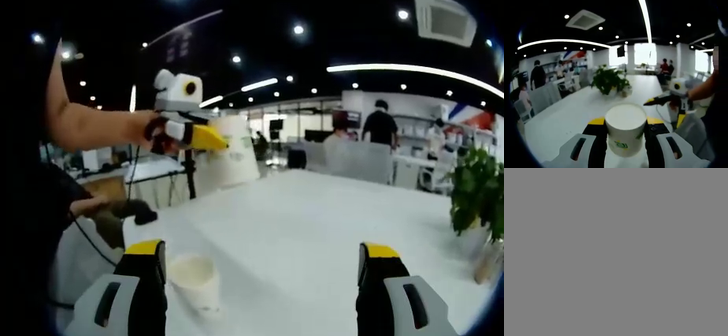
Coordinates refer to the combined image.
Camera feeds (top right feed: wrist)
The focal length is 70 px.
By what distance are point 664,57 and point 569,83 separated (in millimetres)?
5687

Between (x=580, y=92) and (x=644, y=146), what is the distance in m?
1.032

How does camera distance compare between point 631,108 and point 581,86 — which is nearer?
point 631,108

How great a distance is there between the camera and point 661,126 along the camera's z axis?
0.224ft

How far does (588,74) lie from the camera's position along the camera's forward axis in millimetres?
1971

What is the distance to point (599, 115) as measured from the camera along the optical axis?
19.93 inches

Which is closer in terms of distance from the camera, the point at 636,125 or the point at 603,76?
the point at 636,125

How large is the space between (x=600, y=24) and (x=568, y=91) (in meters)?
3.032

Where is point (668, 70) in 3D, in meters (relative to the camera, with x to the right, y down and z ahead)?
(1.819, -0.639, 2.528)

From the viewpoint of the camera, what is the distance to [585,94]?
88.0 centimetres

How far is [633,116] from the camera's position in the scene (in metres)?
0.083

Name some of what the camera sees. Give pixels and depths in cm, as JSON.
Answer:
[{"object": "potted plant", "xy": [609, 81], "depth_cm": 65.1}, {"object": "white paper cup", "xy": [625, 133], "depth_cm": 6.9}, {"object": "long white table", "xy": [574, 112], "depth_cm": 52.3}]

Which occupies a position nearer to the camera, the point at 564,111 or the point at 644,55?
the point at 564,111

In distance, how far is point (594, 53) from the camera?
612.2 cm

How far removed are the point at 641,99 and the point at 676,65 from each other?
17.413 ft

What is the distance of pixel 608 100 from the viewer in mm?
723

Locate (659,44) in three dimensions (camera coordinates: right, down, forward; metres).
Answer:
(2.547, -2.985, 4.312)

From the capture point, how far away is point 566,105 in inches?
24.10
